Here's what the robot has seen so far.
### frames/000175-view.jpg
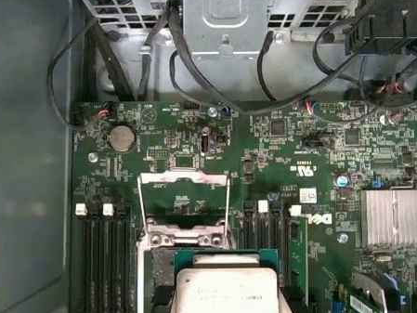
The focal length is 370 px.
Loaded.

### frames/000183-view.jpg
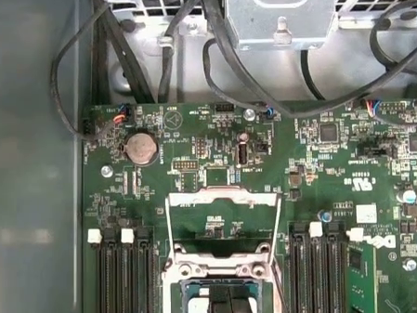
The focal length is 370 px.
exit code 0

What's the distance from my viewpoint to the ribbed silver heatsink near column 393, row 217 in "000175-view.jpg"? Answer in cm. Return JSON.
{"result_cm": 27.6}
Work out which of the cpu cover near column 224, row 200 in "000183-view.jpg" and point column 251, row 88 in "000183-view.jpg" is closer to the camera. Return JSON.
{"result": "point column 251, row 88 in \"000183-view.jpg\""}
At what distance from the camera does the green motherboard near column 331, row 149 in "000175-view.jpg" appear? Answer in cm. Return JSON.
{"result_cm": 28.9}
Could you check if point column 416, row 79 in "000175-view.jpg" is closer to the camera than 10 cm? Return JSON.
{"result": false}
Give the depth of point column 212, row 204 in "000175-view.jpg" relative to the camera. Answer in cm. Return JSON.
{"result_cm": 28.7}
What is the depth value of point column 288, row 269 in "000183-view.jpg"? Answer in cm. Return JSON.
{"result_cm": 23.5}
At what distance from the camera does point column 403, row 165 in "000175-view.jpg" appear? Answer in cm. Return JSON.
{"result_cm": 28.8}
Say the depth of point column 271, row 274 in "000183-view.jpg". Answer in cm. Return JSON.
{"result_cm": 23.5}
